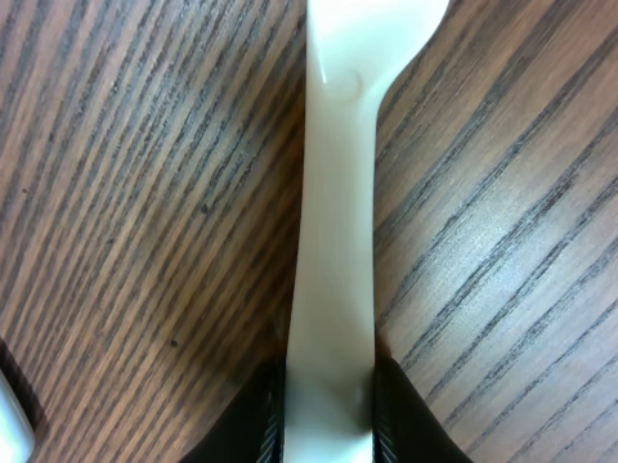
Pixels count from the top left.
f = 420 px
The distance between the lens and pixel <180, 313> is 9.1cm.
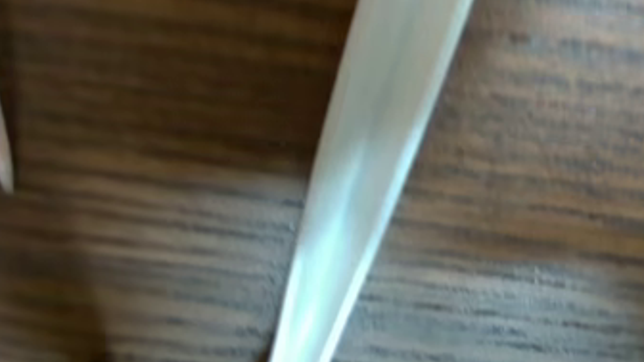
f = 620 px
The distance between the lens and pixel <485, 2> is 6.7cm.
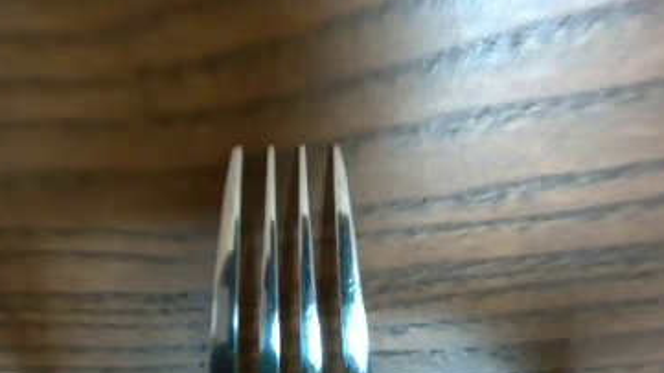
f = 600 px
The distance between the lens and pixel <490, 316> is 10.0cm.
